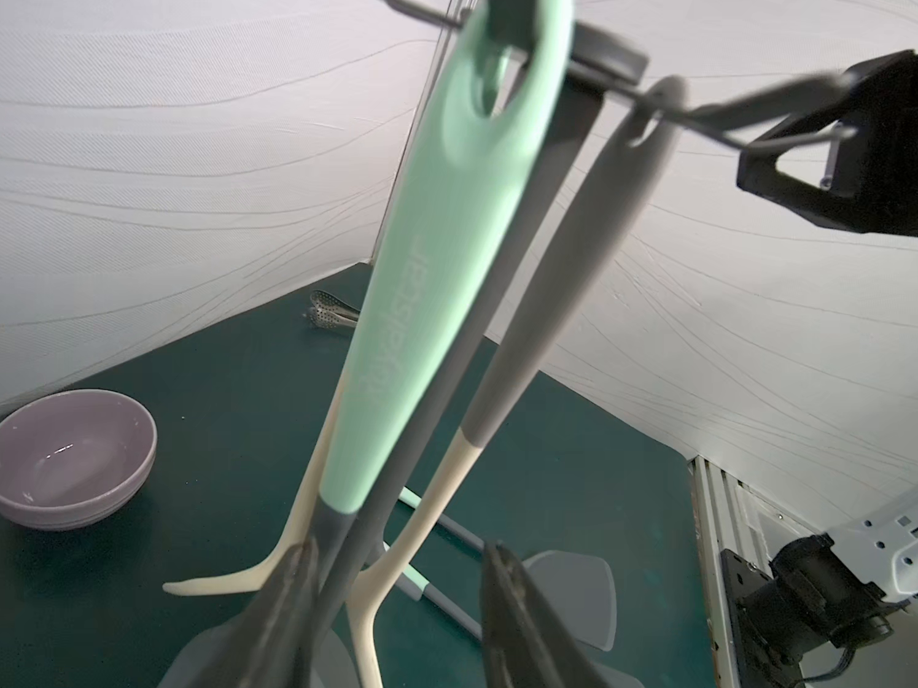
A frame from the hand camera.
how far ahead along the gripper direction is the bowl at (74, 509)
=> Approximately 15.1 centimetres
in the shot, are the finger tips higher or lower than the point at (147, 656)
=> Higher
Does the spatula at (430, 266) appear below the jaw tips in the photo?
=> No
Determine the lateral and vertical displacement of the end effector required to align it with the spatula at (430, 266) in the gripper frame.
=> Right 0.5 centimetres, up 6.6 centimetres
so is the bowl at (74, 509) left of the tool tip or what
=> Yes
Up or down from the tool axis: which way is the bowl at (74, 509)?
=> Down
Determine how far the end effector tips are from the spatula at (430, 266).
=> Approximately 6.7 centimetres
